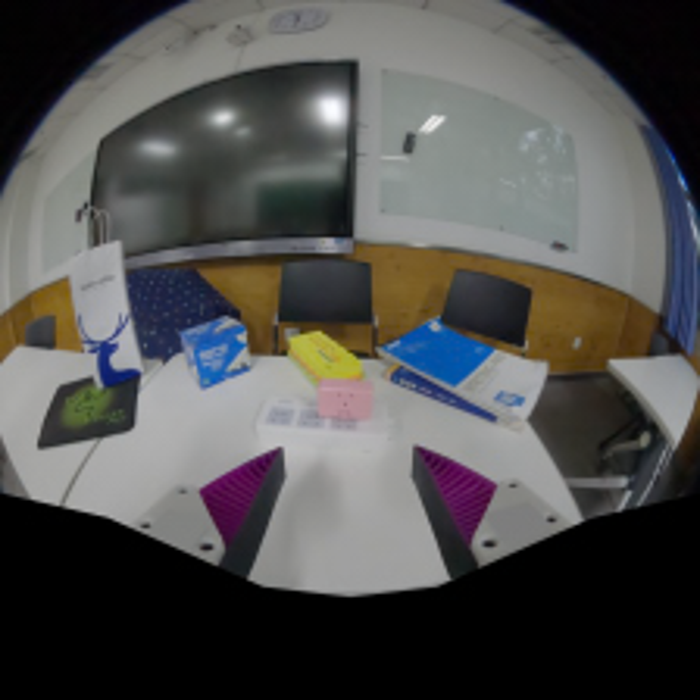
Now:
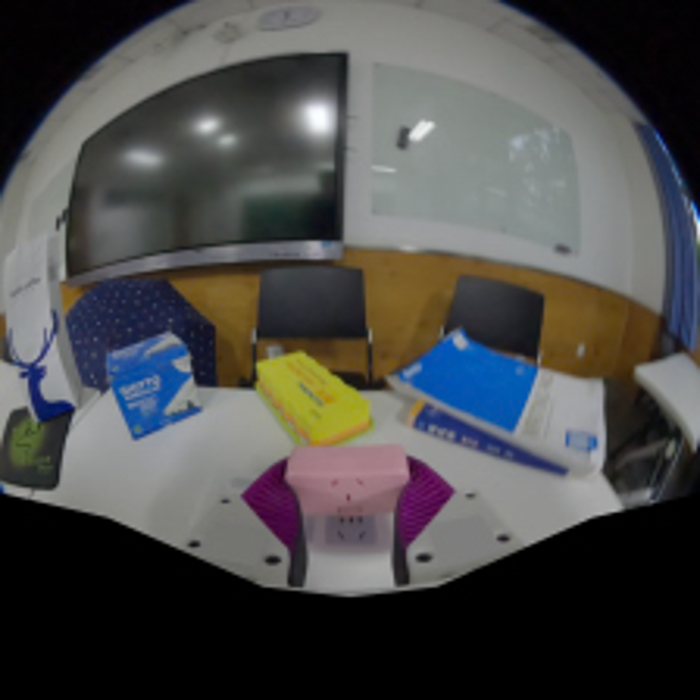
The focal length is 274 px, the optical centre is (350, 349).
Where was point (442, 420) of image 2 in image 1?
[408, 376]
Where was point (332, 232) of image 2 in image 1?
[345, 229]
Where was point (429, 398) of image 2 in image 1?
[402, 362]
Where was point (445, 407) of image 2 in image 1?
[411, 368]
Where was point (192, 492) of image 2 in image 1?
[250, 414]
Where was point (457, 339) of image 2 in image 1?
[433, 324]
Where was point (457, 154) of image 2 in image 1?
[459, 158]
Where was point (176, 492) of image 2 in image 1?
[239, 415]
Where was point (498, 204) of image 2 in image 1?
[496, 204]
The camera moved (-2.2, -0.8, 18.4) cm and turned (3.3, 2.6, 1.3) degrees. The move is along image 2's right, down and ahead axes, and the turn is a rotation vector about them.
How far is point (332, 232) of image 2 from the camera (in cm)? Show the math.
In image 1: (345, 229)
Lens distortion: too large to triangulate
Estimated depth ~ 111.7 cm
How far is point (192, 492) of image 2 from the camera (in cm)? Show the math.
In image 1: (250, 414)
Lens distortion: too large to triangulate
Estimated depth ~ 19.8 cm
